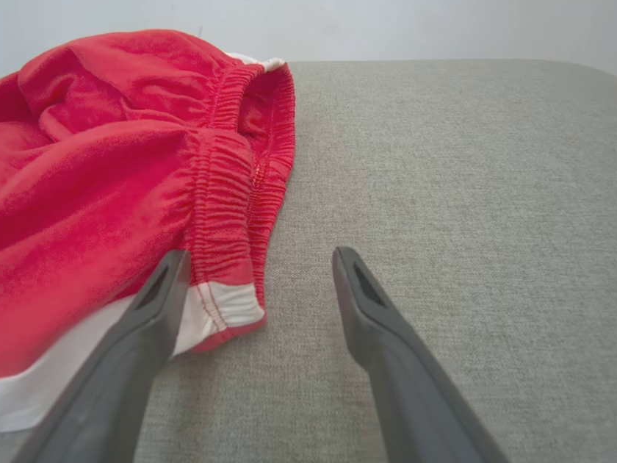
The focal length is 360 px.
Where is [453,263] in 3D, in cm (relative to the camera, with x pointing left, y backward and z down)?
(-6.4, -16.5, 1.4)

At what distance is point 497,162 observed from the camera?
0.733 ft

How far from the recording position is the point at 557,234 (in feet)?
0.594

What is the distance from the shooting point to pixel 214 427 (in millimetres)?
116

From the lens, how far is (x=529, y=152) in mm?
233

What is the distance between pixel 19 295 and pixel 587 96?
0.413 metres

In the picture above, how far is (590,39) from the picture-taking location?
54.5cm

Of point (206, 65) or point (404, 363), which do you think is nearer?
point (404, 363)

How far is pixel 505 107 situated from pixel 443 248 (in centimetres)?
17.2

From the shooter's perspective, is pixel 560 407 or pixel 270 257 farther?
pixel 270 257

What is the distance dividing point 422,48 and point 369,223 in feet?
1.567

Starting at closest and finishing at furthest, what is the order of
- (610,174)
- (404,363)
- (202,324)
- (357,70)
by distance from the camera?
1. (404,363)
2. (202,324)
3. (610,174)
4. (357,70)

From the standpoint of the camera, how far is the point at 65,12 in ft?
1.667

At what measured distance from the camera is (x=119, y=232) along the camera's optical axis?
12.2 centimetres

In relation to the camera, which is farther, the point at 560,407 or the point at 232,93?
the point at 232,93

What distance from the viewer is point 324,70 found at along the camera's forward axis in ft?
1.137

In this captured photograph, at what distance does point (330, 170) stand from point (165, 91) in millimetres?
99

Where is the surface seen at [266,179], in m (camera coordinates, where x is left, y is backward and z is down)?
(0.022, -0.185, -0.027)

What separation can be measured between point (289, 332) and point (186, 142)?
0.270ft

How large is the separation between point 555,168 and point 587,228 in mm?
52

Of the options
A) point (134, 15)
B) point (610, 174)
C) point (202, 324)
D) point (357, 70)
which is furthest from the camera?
point (134, 15)

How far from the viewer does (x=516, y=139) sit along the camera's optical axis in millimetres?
245

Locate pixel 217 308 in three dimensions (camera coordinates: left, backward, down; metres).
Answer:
(0.031, -0.119, 0.026)
